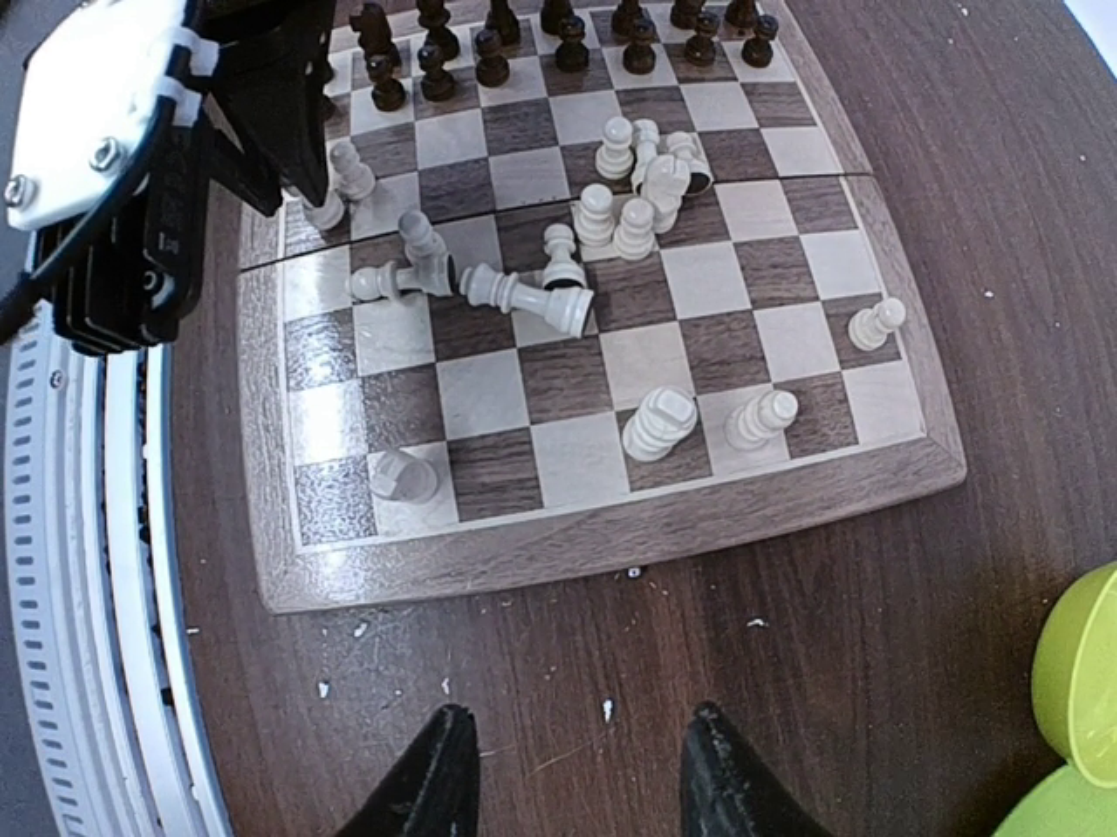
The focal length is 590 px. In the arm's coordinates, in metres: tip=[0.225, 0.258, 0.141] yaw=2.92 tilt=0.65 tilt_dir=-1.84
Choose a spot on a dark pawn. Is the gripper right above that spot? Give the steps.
Dark pawn: pixel (758, 47)
Spot straight below the gripper: (566, 635)
Offset right in the image ≈ 0.097 m
Offset up in the image ≈ 0.258 m
Image right, in the arm's axes = (cos(yaw), sin(yaw)) = (cos(2.92), sin(2.92)) = (-0.976, 0.220)
Image up, in the arm's axes = (-sin(yaw), cos(yaw)) = (-0.220, -0.976)
Move = offset right × image right + offset up × image up = 0.097 × (-0.976, 0.220) + 0.258 × (-0.220, -0.976) = (-0.151, -0.230) m
Goal = tip + move = (0.225, 0.258) + (-0.151, -0.230) = (0.074, 0.028) m
Length of the move = √((-0.151)² + (-0.230)²) = 0.275 m
Lined up (within 0.02 m)? 0.275 ≥ 0.02, so no
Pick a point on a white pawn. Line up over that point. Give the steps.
White pawn: pixel (870, 326)
Spot straight below the gripper: (566, 635)
Offset right in the image ≈ 0.119 m
Offset up in the image ≈ 0.111 m
Image right, in the arm's axes = (cos(yaw), sin(yaw)) = (cos(2.92), sin(2.92)) = (-0.976, 0.220)
Image up, in the arm's axes = (-sin(yaw), cos(yaw)) = (-0.220, -0.976)
Move = offset right × image right + offset up × image up = 0.119 × (-0.976, 0.220) + 0.111 × (-0.220, -0.976) = (-0.141, -0.082) m
Goal = tip + move = (0.225, 0.258) + (-0.141, -0.082) = (0.084, 0.176) m
Length of the move = √((-0.141)² + (-0.082)²) = 0.163 m
Lined up before moving (within 0.02 m)? 0.163 ≥ 0.02, so no
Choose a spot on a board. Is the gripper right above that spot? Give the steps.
Board: pixel (746, 295)
Spot straight below the gripper: (566, 635)
Offset right in the image ≈ 0.072 m
Offset up in the image ≈ 0.128 m
Image right, in the arm's axes = (cos(yaw), sin(yaw)) = (cos(2.92), sin(2.92)) = (-0.976, 0.220)
Image up, in the arm's axes = (-sin(yaw), cos(yaw)) = (-0.220, -0.976)
Move = offset right × image right + offset up × image up = 0.072 × (-0.976, 0.220) + 0.128 × (-0.220, -0.976) = (-0.098, -0.109) m
Goal = tip + move = (0.225, 0.258) + (-0.098, -0.109) = (0.127, 0.149) m
Length of the move = √((-0.098)² + (-0.109)²) = 0.147 m
Lined up (within 0.02 m)? 0.147 ≥ 0.02, so no
